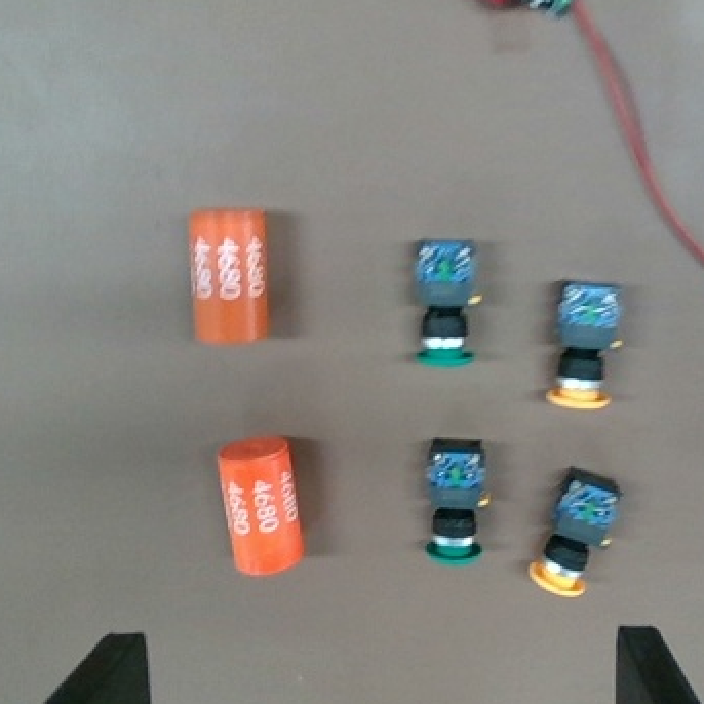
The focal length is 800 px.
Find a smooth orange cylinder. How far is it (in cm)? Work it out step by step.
Position in the image: (228, 237)
Opposite edges: (226, 209), (230, 340)
Size in the image = sqrt((230 - 226)**2 + (340 - 209)**2) = 131 px
True size ~ 7.9 cm
Depth = focal length * true size / size in the image = 800 * 7.9 / 131 = 48.2 cm
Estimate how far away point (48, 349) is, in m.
0.535
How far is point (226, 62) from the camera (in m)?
0.487
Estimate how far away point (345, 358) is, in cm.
52.8
